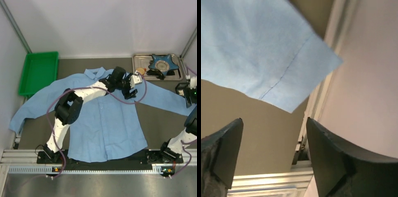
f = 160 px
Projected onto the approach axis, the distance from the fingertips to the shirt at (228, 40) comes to 8.2 cm.
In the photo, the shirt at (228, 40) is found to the left of the gripper.
